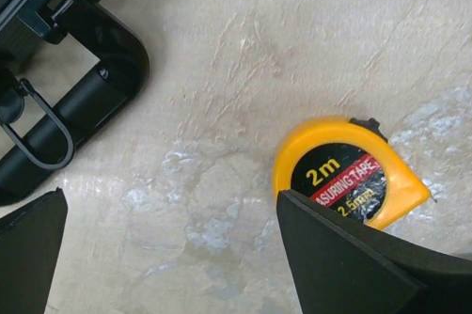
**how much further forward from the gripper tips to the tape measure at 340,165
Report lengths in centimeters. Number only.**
2.6

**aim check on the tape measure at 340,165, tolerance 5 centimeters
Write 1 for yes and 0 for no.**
0

